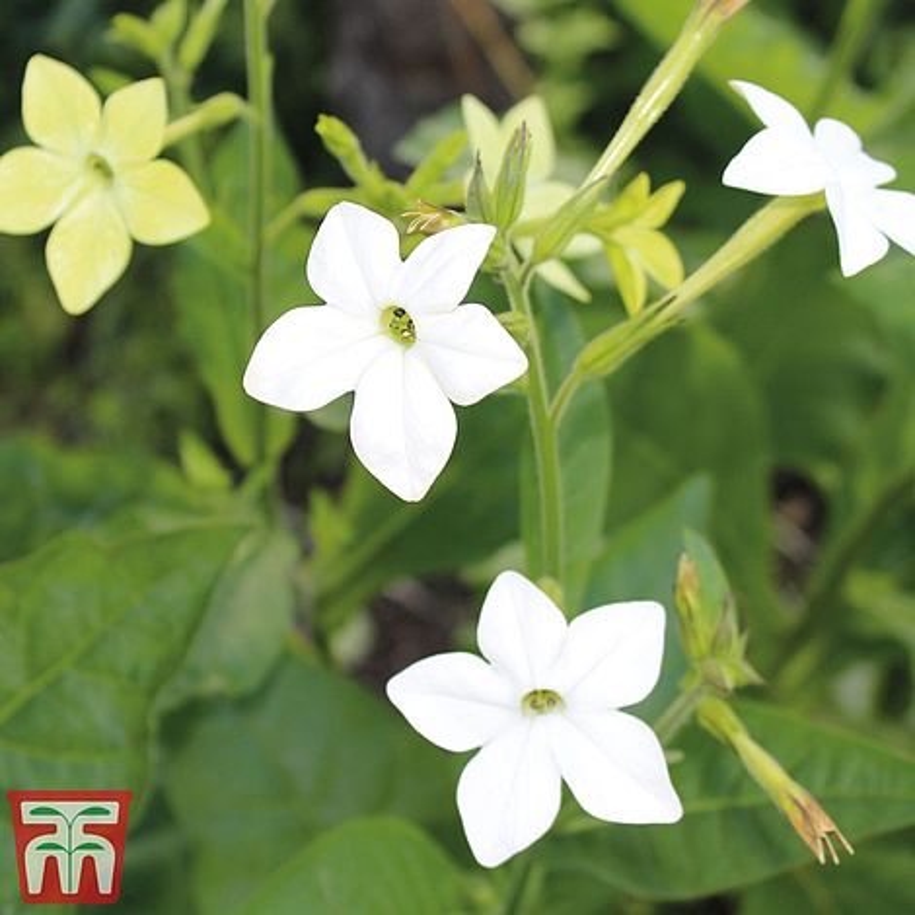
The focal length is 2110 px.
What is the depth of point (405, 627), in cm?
60.9
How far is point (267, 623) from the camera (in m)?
0.450
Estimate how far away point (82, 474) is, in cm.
48.7
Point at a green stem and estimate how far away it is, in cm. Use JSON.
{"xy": [540, 440], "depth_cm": 35.8}
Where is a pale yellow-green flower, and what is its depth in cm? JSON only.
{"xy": [538, 178], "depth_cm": 40.6}
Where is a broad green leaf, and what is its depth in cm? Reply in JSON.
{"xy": [573, 456], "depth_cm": 41.0}
